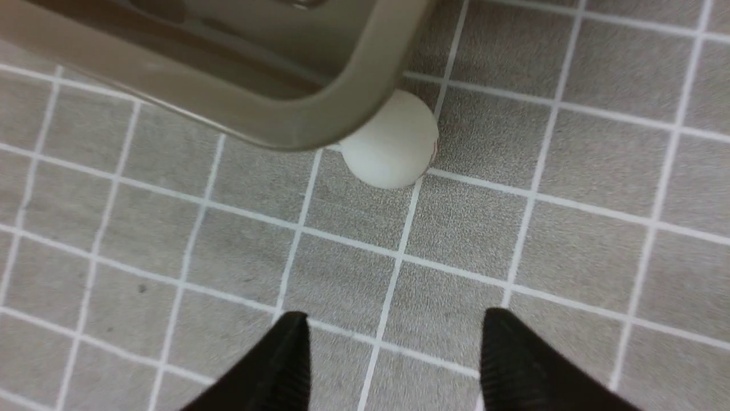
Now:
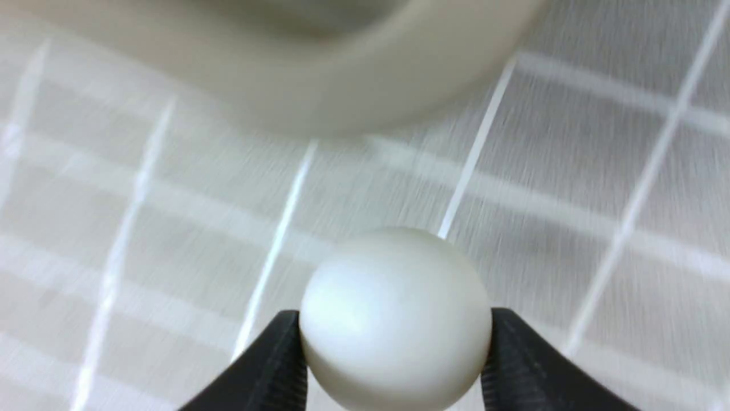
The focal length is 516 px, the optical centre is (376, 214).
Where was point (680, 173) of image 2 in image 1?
[565, 153]
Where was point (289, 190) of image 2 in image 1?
[305, 193]
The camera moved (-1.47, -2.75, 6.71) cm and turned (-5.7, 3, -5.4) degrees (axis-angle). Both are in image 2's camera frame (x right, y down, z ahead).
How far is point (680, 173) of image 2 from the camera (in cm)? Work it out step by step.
Same point in image 1: (565, 153)
Lens distortion: small
Without the rotation = (565, 153) rotated by (5.7, -3, 5.4) degrees = (545, 119)
Parallax in x = 545 − 680 = -135 px
Pixels from centre = 545 − 376 = 169 px
Depth = (focal length × move right − pixels from centre × move ahead) ÷ parallax = (516 × (-1.47) − 169 × 6.71) ÷ (-135) = (-758.52 − 1133.99) ÷ (-135) = -1892.51 ÷ (-135) = 14.0 cm
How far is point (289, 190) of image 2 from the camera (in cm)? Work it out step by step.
Same point in image 1: (305, 193)
Lens distortion: small
Without the rotation = (305, 193) rotated by (5.7, -3, 5.4) degrees = (281, 133)
Parallax in y = 133 − 190 = -57 px
Pixels from centre = 133 − 214 = -81 px
Depth = (focal length × move down − pixels from centre × move ahead) ÷ parallax = (516 × (-2.75) − (-81) × 6.71) ÷ (-57) = (-1419 − (-543.51)) ÷ (-57) = -875.49 ÷ (-57) = 15.4 cm
